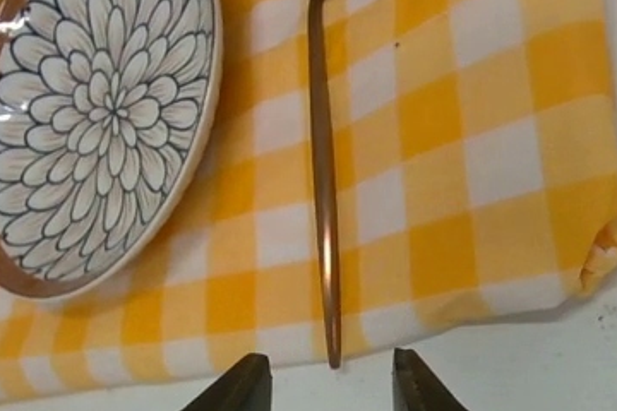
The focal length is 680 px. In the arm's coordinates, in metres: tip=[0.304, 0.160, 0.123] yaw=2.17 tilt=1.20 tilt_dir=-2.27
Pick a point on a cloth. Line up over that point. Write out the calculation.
Cloth: pixel (479, 180)
Going straight down, the gripper lands at: (506, 392)
Offset right in the picture ~ 0.006 m (measured in the arm's xy plane; from this camera angle, the point appears left of the landing spot)
Offset up in the picture ~ 0.066 m
Picture right, in the arm's axes = (cos(yaw), sin(yaw)) = (cos(2.17), sin(2.17)) = (-0.564, 0.826)
Picture up, in the arm's axes = (-sin(yaw), cos(yaw)) = (-0.826, -0.564)
Move = offset right * picture right + offset up * picture up = 0.006 * (-0.564, 0.826) + 0.066 * (-0.826, -0.564) = (-0.058, -0.032) m
Target = tip + move = (0.304, 0.160) + (-0.058, -0.032) = (0.246, 0.128) m
Distance to move = sqrt((-0.058)**2 + (-0.032)**2) = 0.066 m
Lined up before moving (within 0.02 m)? 0.066 >= 0.02, so no
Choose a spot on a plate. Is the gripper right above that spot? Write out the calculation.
Plate: pixel (89, 101)
Going straight down, the gripper lands at: (506, 392)
Offset right in the picture ~ -0.217 m
Offset up in the picture ~ 0.165 m
Picture right, in the arm's axes = (cos(yaw), sin(yaw)) = (cos(2.17), sin(2.17)) = (-0.564, 0.826)
Picture up, in the arm's axes = (-sin(yaw), cos(yaw)) = (-0.826, -0.564)
Move = offset right * picture right + offset up * picture up = -0.217 * (-0.564, 0.826) + 0.165 * (-0.826, -0.564) = (-0.014, -0.272) m
Target = tip + move = (0.304, 0.160) + (-0.014, -0.272) = (0.290, -0.112) m
Distance to move = sqrt((-0.014)**2 + (-0.272)**2) = 0.272 m
Lined up (within 0.02 m)? 0.272 >= 0.02, so no
